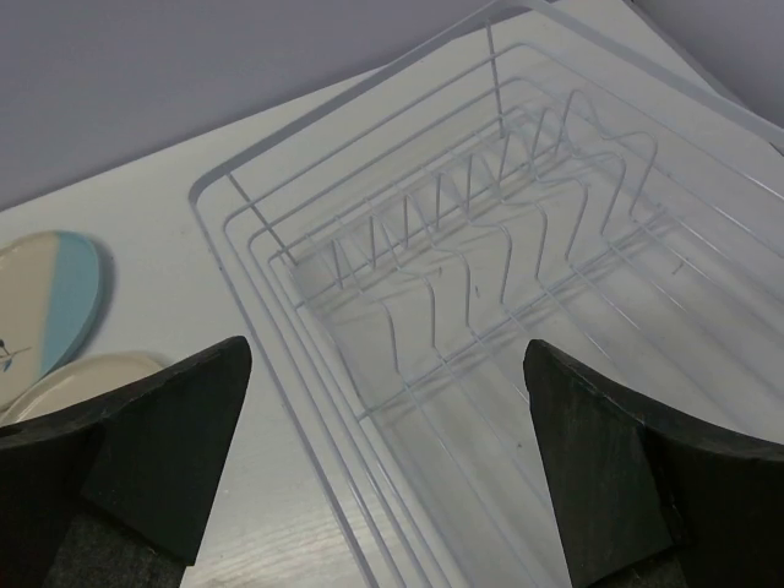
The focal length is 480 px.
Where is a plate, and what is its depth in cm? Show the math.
Pixel: (86, 379)
Edges: (11, 405), (148, 356)
Size in pixels = sqrt((148 - 11)^2 + (405 - 356)^2) = 145 px
Physical size ≈ 13.2 cm
Distance = focal length * physical size / size in pixels = 480 * 13.2 / 145 = 43.7 cm
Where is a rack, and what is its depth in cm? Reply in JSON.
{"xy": [512, 207], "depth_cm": 41.5}
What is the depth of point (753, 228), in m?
0.356
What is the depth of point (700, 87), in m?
0.439
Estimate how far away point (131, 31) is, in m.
0.464
